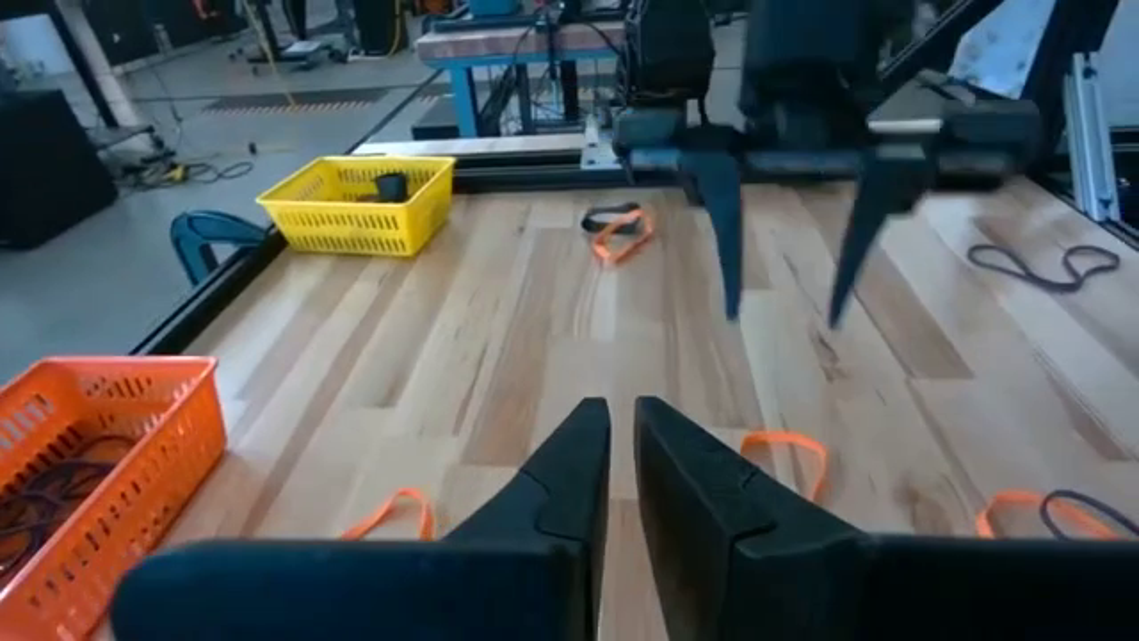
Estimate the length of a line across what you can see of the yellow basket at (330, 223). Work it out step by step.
Real span ≈ 16.0 cm
Opposite edges: (266, 206), (449, 206)
Span in pixels = 449 − 266 = 183 px
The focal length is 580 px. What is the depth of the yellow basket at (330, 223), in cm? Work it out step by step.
Distance from the camera = focal length × real span ÷ span in pixels = 580 × 16.0 ÷ 183 = 50.7 cm
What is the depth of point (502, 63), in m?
1.565
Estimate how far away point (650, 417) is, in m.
0.094
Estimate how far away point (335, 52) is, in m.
5.390
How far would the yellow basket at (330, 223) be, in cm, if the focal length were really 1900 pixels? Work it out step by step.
Distance from the camera = focal length × real span ÷ span in pixels = 1900 × 16.0 ÷ 183 = 166.1 cm
